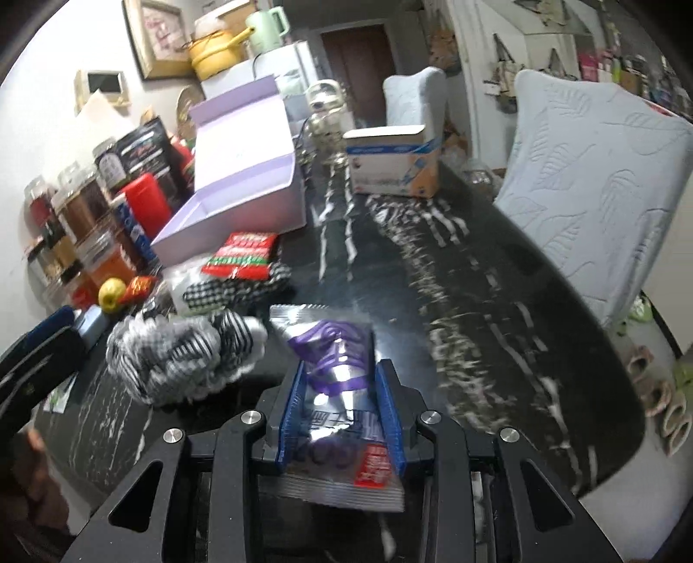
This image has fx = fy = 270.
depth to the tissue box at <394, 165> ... 30.6 cm
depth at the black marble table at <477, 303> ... 17.8 cm
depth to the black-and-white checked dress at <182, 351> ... 12.3 cm
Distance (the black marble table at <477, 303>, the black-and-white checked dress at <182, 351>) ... 19.4 cm
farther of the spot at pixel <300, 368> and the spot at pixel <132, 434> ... The spot at pixel <132, 434>
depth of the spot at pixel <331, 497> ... 7.5 cm
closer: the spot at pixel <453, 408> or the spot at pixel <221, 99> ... The spot at pixel <453, 408>
